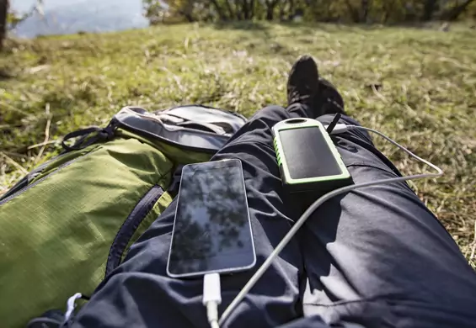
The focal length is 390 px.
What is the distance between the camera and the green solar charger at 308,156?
It's about 455mm away.

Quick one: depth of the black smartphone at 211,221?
Roughly 403mm from the viewpoint.

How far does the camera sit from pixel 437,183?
About 627mm.

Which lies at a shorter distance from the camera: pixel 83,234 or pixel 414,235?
Pixel 414,235 is nearer the lens.

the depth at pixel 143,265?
About 353mm from the camera.

